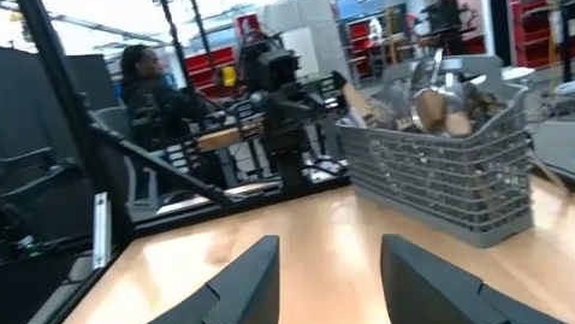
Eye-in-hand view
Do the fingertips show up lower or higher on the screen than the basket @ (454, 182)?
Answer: lower
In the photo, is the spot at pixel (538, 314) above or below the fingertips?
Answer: below
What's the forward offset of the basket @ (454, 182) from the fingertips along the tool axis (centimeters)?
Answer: 31.0 centimeters
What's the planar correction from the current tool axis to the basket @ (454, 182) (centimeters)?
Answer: 16.4 centimeters to the right, then 8.7 centimeters down
